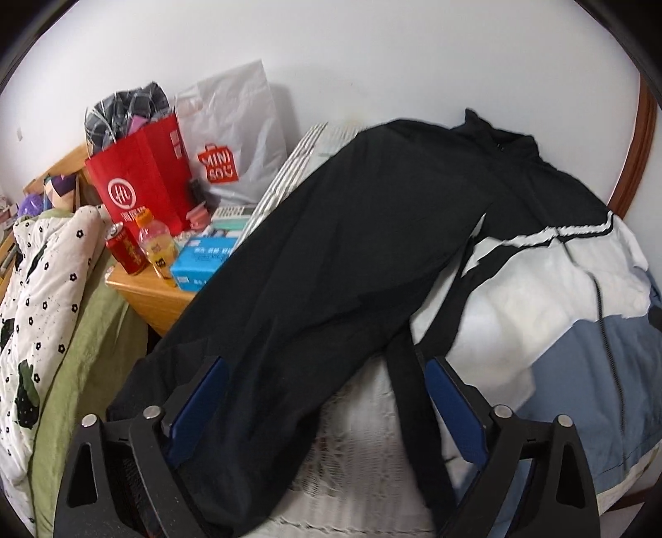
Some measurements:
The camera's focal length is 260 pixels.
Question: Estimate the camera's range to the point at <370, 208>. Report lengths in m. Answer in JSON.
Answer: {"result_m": 0.225}

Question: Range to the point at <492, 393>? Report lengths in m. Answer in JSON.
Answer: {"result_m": 0.116}

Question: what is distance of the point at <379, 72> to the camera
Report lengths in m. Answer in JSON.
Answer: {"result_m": 0.378}

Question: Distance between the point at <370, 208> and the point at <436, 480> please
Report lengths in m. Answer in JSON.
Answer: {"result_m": 0.219}

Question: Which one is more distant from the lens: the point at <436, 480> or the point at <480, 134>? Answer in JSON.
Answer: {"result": "point at <480, 134>"}

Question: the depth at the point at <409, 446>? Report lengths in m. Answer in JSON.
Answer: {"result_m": 0.120}

